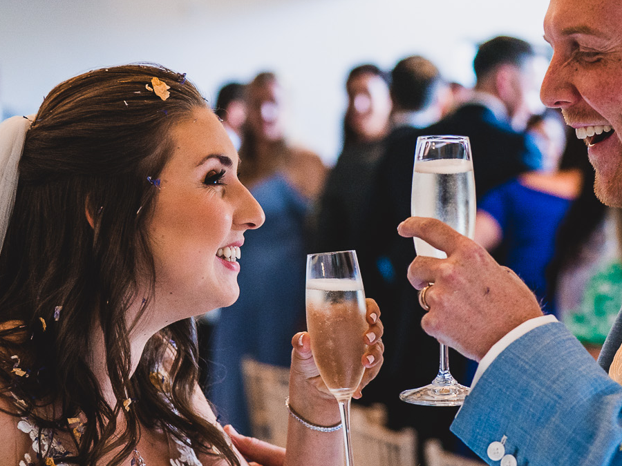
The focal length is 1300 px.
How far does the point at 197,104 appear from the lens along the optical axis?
81.5 inches

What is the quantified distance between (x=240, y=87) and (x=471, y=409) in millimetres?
6009

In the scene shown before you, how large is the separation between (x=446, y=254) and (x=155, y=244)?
21.4 inches

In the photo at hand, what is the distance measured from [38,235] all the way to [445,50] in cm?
877

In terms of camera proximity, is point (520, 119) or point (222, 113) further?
point (222, 113)

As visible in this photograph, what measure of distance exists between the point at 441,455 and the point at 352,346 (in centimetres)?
215

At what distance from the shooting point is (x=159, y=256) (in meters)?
1.99

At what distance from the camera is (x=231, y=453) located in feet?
6.86

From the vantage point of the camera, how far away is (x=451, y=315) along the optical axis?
5.10 feet

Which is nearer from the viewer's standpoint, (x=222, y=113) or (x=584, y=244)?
(x=584, y=244)

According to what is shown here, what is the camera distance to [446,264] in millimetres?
1590

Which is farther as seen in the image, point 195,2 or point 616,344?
point 195,2

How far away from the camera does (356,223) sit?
5.36 m

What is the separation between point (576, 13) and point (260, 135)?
5.07m

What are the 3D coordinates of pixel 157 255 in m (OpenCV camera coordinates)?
(-0.23, 0.03, 2.00)

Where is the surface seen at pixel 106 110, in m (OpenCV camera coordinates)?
(-0.31, -0.19, 2.02)

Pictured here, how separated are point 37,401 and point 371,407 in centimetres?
304

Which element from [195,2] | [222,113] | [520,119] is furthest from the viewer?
[195,2]

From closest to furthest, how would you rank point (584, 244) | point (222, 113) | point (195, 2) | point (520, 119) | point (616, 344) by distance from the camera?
point (616, 344)
point (584, 244)
point (520, 119)
point (222, 113)
point (195, 2)

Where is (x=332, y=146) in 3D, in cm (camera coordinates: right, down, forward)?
(18, -71, 1073)

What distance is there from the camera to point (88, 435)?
1.90 m

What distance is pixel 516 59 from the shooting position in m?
5.73

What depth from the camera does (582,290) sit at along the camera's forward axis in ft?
15.8
